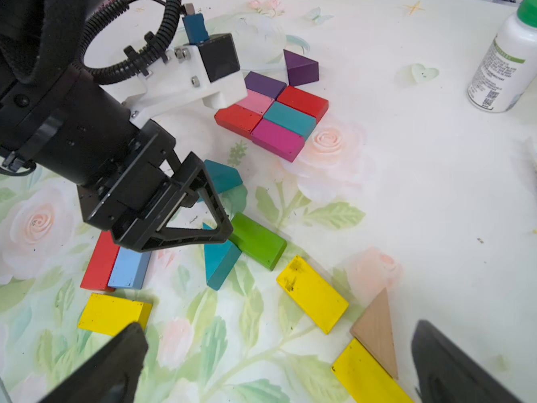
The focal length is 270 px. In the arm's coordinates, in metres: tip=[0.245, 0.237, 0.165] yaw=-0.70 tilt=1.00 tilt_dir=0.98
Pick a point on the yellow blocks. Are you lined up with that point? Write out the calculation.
Yellow blocks: at (311, 293)
Going straight down, the gripper lands at: (309, 341)
Gap right in the picture ≈ 0.005 m
Gap up in the picture ≈ 0.033 m
Picture right, in the arm's axes = (cos(yaw), sin(yaw)) = (cos(-0.70), sin(-0.70)) = (0.765, -0.644)
Picture up, in the arm's axes = (-sin(yaw), cos(yaw)) = (0.644, 0.765)
Move = gap right · picture right + gap up · picture up = 0.005 · (0.765, -0.644) + 0.033 · (0.644, 0.765) = (0.025, 0.022) m
Target = tip + move = (0.245, 0.237) + (0.025, 0.022) = (0.270, 0.259) m
Length of the move = √(0.025² + 0.022²) = 0.033 m
Lined up (within 0.02 m)? 0.033 ≥ 0.02, so no
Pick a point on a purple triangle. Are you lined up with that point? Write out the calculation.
Purple triangle: at (299, 66)
Going straight down, the gripper lands at: (309, 341)
Gap right in the picture ≈ 0.003 m
Gap up in the picture ≈ 0.290 m
Picture right, in the arm's axes = (cos(yaw), sin(yaw)) = (cos(-0.70), sin(-0.70)) = (0.765, -0.644)
Picture up, in the arm's axes = (-sin(yaw), cos(yaw)) = (0.644, 0.765)
Move = gap right · picture right + gap up · picture up = 0.003 · (0.765, -0.644) + 0.290 · (0.644, 0.765) = (0.189, 0.220) m
Target = tip + move = (0.245, 0.237) + (0.189, 0.220) = (0.434, 0.457) m
Length of the move = √(0.189² + 0.220²) = 0.290 m
Lined up (within 0.02 m)? 0.290 ≥ 0.02, so no
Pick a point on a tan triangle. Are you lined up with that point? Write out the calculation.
Tan triangle: at (379, 327)
Going straight down, the gripper lands at: (309, 341)
Gap right in the picture ≈ 0.055 m
Gap up in the picture ≈ 0.009 m
Picture right, in the arm's axes = (cos(yaw), sin(yaw)) = (cos(-0.70), sin(-0.70)) = (0.765, -0.644)
Picture up, in the arm's axes = (-sin(yaw), cos(yaw)) = (0.644, 0.765)
Move = gap right · picture right + gap up · picture up = 0.055 · (0.765, -0.644) + 0.009 · (0.644, 0.765) = (0.048, -0.029) m
Target = tip + move = (0.245, 0.237) + (0.048, -0.029) = (0.293, 0.208) m
Length of the move = √(0.048² + (-0.029)²) = 0.056 m
Lined up (within 0.02 m)? 0.056 ≥ 0.02, so no
